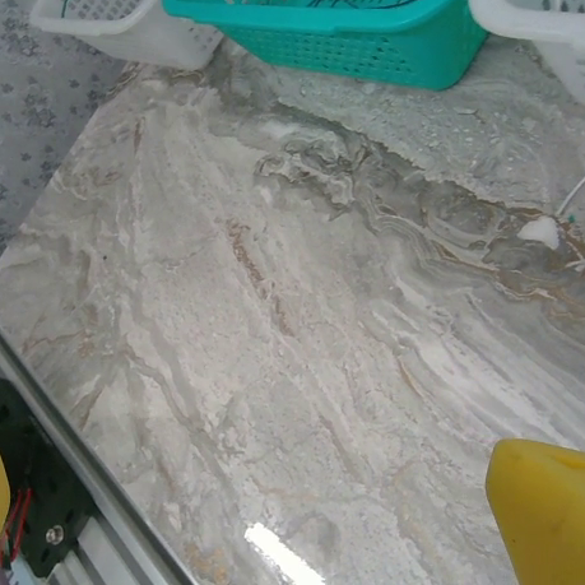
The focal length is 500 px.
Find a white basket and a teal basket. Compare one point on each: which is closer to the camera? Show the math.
White basket: pixel (116, 24), depth ≈ 43.3 cm
Teal basket: pixel (405, 29), depth ≈ 27.6 cm
Comparison: 27.6 < 43.3
Answer: teal basket
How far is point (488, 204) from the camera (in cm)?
30.3
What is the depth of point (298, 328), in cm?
34.3
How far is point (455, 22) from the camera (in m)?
0.282
